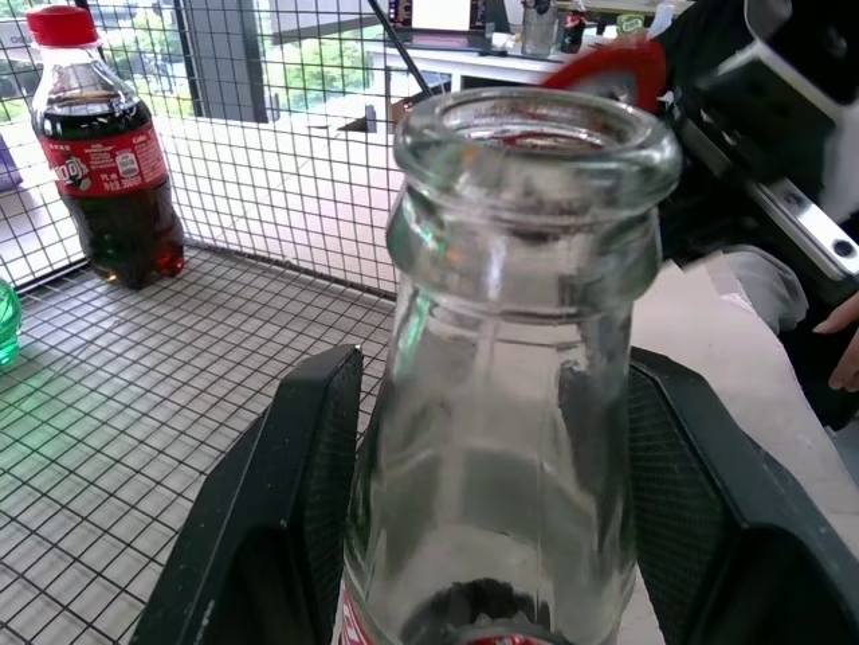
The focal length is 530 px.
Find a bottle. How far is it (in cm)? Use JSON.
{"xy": [97, 135], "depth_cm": 29.3}
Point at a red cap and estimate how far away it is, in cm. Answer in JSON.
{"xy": [58, 26], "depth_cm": 27.0}
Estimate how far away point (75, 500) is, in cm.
22.0
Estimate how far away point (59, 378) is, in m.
0.28
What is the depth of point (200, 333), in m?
0.32
